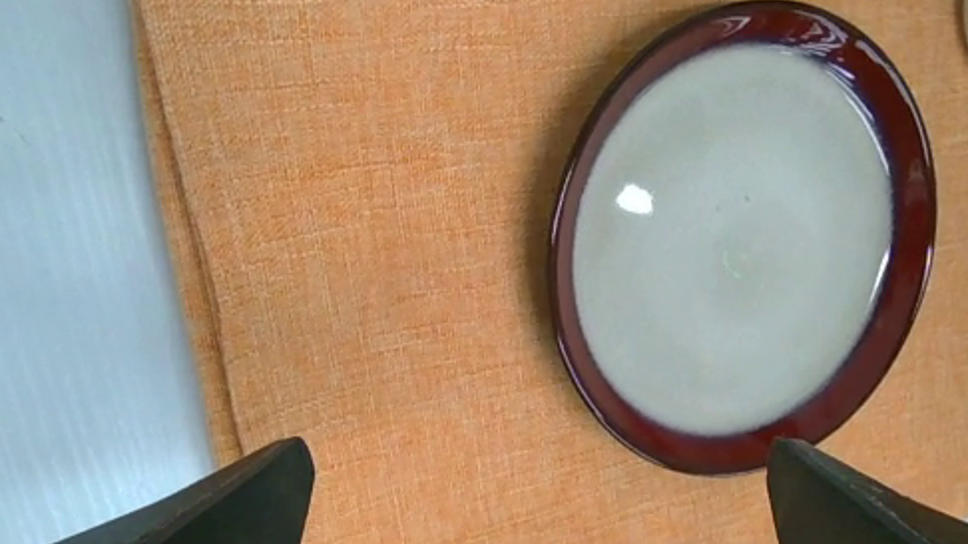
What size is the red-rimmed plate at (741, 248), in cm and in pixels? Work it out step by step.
Real span ~ 20.0 cm
Edge pixels: (666, 465), (818, 8)
Span in pixels = sqrt((818 - 666)**2 + (465 - 8)**2) = 482 px
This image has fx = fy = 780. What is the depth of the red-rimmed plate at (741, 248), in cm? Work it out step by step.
Distance = focal length * real span / span in pixels = 780 * 20.0 / 482 = 32.4 cm
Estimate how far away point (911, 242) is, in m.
0.374
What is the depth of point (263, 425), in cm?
27.8
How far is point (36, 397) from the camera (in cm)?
25.8
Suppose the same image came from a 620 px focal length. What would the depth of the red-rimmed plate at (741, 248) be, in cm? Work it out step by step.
Distance = focal length * real span / span in pixels = 620 * 20.0 / 482 = 25.7 cm
